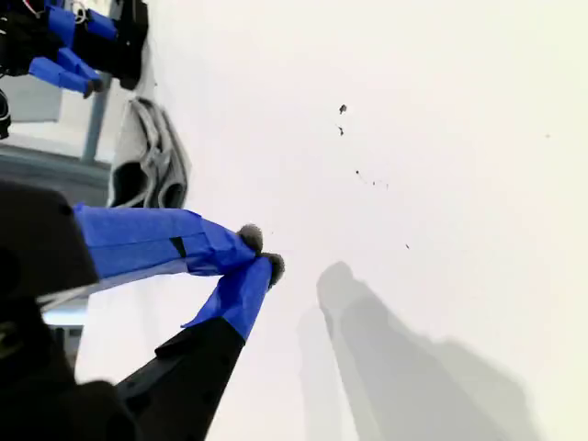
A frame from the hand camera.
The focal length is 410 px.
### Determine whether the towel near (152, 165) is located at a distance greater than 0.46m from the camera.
nope

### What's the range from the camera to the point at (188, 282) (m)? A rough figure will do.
0.29

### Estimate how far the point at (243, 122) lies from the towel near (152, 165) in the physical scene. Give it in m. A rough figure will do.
0.13

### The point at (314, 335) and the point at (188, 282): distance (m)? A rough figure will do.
0.16

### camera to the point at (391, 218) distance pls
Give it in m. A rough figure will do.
0.13

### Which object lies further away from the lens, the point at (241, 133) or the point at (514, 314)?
point at (241, 133)

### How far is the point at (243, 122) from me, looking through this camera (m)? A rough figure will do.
0.24

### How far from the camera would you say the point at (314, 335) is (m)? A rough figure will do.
0.15

